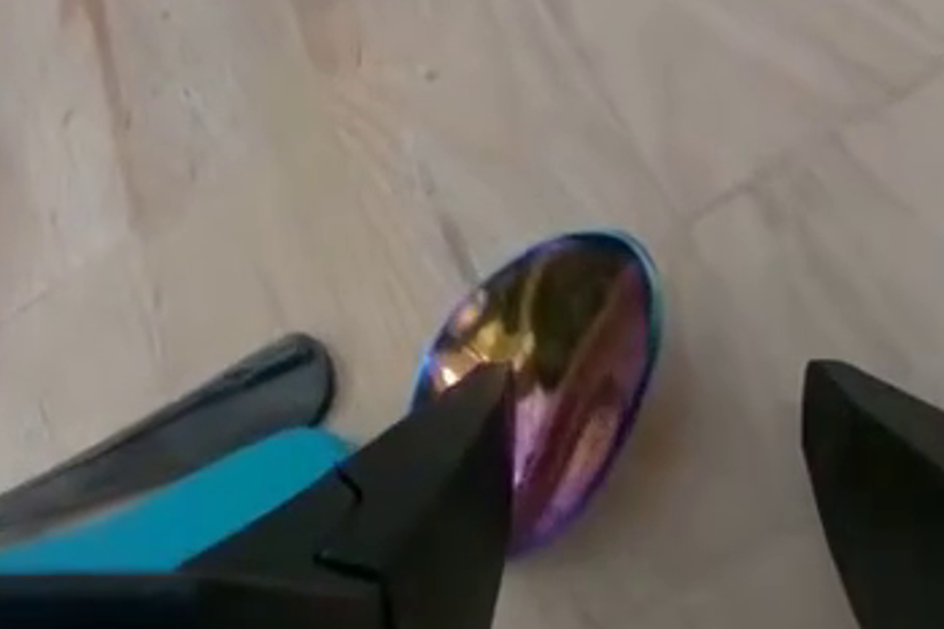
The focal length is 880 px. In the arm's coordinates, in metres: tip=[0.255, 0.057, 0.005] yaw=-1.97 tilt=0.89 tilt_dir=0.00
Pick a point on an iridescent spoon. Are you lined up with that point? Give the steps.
Iridescent spoon: pixel (559, 319)
Going straight down, the gripper lands at: (658, 397)
Gap right in the image ≈ -0.009 m
Gap up in the image ≈ 0.009 m
Image right, in the arm's axes = (cos(yaw), sin(yaw)) = (cos(-1.97), sin(-1.97)) = (-0.389, -0.921)
Image up, in the arm's axes = (-sin(yaw), cos(yaw)) = (0.921, -0.389)
Move = gap right × image right + gap up × image up = -0.009 × (-0.389, -0.921) + 0.009 × (0.921, -0.389) = (0.012, 0.005) m
Goal = tip + move = (0.255, 0.057) + (0.012, 0.005) = (0.267, 0.062) m
Length of the move = √(0.012² + 0.005²) = 0.013 m
Lined up (within 0.02 m)? 0.013 < 0.02, so yes
